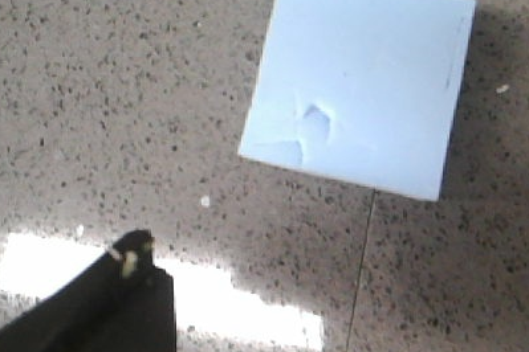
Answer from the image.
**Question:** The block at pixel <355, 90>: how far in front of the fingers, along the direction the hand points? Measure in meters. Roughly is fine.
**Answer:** approx. 0.08 m

